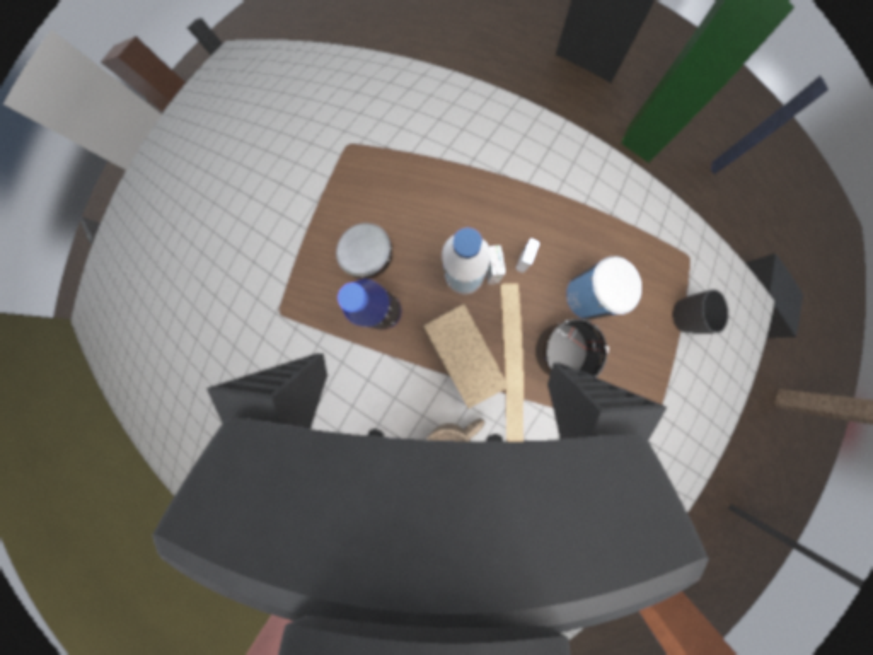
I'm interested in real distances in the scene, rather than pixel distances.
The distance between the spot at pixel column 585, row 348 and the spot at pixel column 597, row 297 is 12.5 cm.
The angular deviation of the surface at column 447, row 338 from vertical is 90 degrees.
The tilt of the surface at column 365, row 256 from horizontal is 0 degrees.
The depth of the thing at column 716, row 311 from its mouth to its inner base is 8.4 cm.
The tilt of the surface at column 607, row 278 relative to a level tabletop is 1 degree.
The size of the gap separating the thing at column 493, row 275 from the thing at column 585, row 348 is 9.8 cm.
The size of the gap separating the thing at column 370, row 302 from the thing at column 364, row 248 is 2.4 cm.
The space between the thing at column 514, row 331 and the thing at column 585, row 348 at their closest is 2.2 cm.
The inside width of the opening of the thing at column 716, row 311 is 6.6 cm.
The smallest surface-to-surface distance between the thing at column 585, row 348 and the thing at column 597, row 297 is 1.5 cm.
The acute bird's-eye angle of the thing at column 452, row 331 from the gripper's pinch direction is 59 degrees.
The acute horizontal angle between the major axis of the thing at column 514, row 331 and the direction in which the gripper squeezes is 85 degrees.
